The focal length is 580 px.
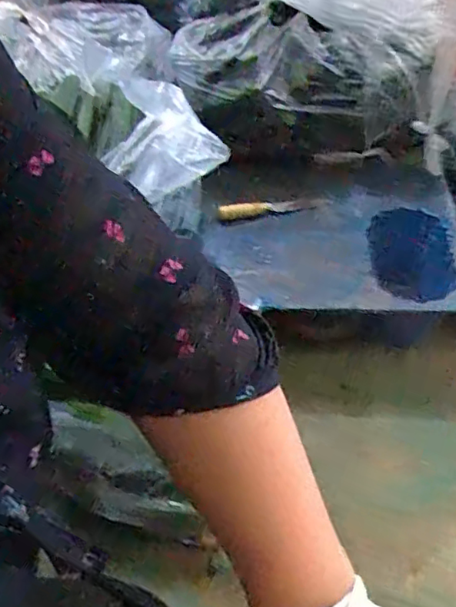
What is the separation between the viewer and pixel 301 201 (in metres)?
1.01

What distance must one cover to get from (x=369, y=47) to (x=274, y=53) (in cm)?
16.2

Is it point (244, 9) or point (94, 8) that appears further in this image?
point (94, 8)

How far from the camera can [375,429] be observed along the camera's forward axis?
874mm

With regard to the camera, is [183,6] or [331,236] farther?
[183,6]

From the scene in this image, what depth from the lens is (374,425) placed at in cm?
87.8

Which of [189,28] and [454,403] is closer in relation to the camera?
[454,403]

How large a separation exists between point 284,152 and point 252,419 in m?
0.79

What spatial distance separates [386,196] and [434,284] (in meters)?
0.19

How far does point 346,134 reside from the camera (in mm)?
997

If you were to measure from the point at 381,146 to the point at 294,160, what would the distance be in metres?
0.15

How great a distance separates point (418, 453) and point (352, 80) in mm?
612

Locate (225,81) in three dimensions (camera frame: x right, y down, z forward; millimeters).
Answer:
(-4, -383, 986)

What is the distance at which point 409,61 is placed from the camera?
961mm

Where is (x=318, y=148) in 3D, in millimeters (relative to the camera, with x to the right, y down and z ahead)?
(156, -267, 992)

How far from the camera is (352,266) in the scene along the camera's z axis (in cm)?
92.1

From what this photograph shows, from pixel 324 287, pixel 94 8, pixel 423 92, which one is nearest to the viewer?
pixel 324 287

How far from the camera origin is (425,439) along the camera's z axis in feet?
2.81

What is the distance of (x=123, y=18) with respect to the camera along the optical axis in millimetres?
1126

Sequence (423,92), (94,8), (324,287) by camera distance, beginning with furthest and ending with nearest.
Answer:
(94,8) > (423,92) > (324,287)

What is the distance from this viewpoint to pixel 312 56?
38.86 inches

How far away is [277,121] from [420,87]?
24.3 cm

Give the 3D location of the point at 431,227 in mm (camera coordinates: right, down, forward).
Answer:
(339, -127, 970)
